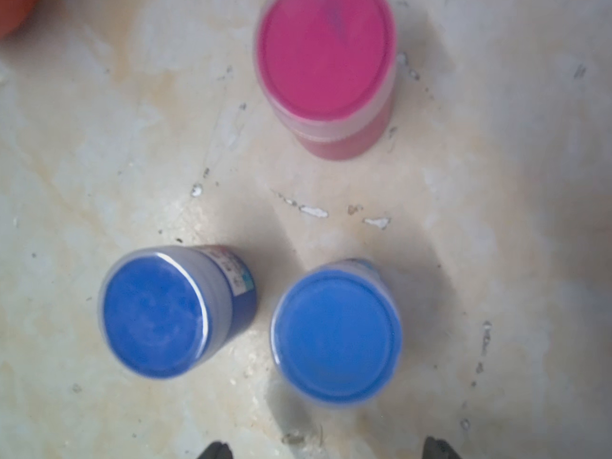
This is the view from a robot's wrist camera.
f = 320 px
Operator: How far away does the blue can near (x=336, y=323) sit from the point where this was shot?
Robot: 7.6 cm
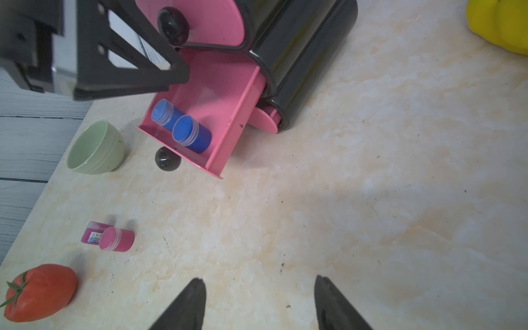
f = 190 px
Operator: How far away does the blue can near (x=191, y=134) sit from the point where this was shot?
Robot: 20.8 cm
